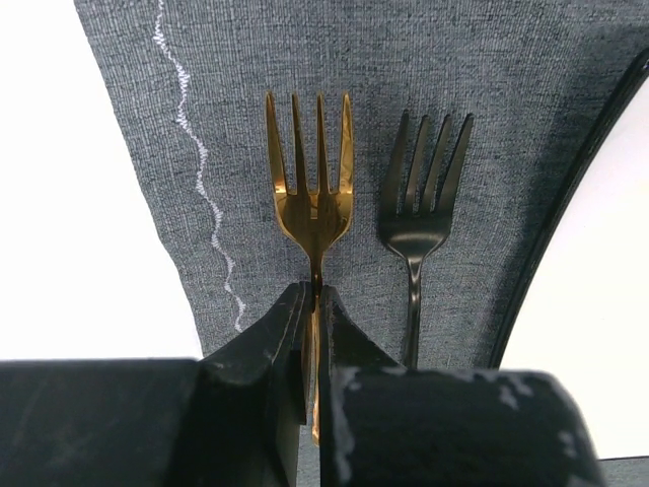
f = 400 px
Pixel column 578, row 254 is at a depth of 14.6 centimetres.
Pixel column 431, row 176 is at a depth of 13.2 centimetres.
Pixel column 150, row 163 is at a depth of 13.1 centimetres.
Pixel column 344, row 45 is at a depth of 11.2 centimetres.
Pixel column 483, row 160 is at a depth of 13.0 centimetres.
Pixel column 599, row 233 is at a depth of 14.1 centimetres.
